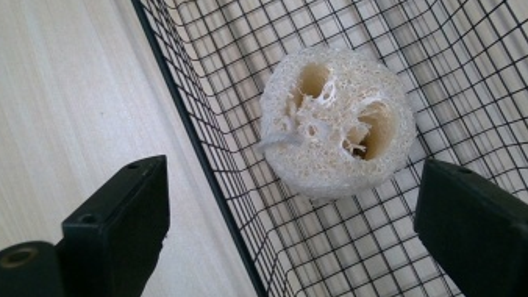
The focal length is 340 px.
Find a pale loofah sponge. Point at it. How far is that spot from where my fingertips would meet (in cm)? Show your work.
Where the fingertips would meet: pixel (285, 176), depth ≈ 11.2 cm
Pale loofah sponge: pixel (338, 127), depth ≈ 12.7 cm
Forward = object depth - fingertip depth = 12.7 - 11.2 = 1.5 cm
Right of the fingertips ≈ 2.1 cm
Down from the fingertips ≈ -1.7 cm
Total distance = sqrt(forward^2 + right^2 + down^2) = sqrt(1.5^2 + 2.1^2 + (-1.7)^2) = 3.1 cm
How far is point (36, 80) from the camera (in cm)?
23.2
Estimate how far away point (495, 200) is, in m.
0.071
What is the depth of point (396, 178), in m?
0.202
